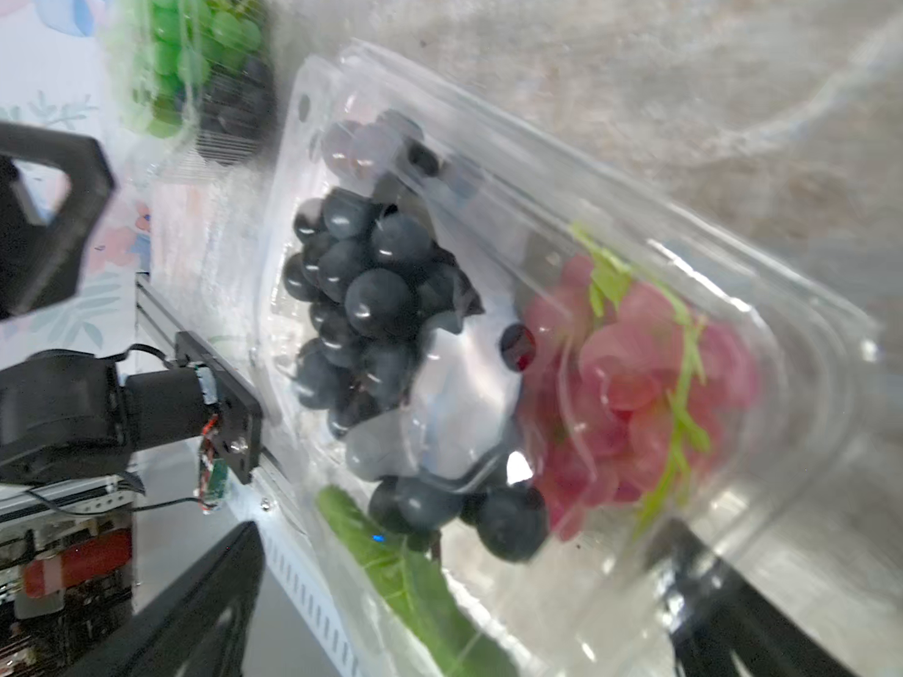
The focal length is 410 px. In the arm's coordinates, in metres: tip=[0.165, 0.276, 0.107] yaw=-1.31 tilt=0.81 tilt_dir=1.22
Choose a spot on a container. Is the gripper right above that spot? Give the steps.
Container: at (184, 34)
Going straight down, the gripper lands at: (633, 439)
Offset right in the image ≈ -0.294 m
Offset up in the image ≈ 0.226 m
Image right, in the arm's axes = (cos(yaw), sin(yaw)) = (cos(-1.31), sin(-1.31)) = (0.258, -0.966)
Image up, in the arm's axes = (-sin(yaw), cos(yaw)) = (0.966, 0.258)
Move = offset right * image right + offset up * image up = -0.294 * (0.258, -0.966) + 0.226 * (0.966, 0.258) = (0.142, 0.342) m
Goal = tip + move = (0.165, 0.276) + (0.142, 0.342) = (0.307, 0.618) m
Length of the move = sqrt(0.142^2 + 0.342^2) = 0.370 m
Lined up (within 0.02 m)? 0.370 >= 0.02, so no
